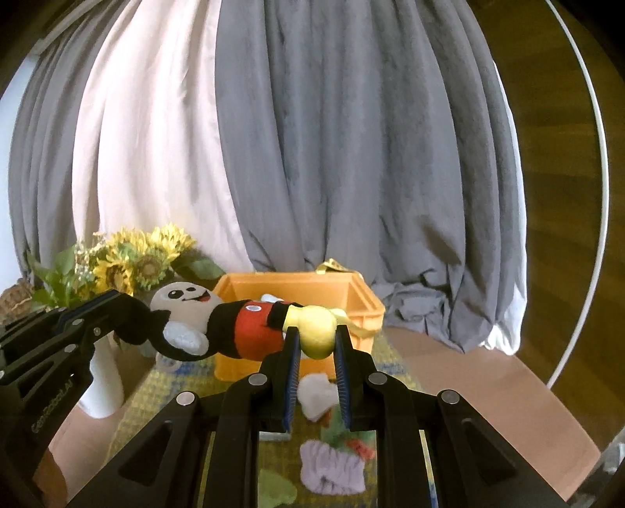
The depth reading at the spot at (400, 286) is 61.3 cm.
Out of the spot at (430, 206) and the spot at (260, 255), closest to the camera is the spot at (430, 206).
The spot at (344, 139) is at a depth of 43.4 cm.
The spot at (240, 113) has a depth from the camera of 41.4 cm.
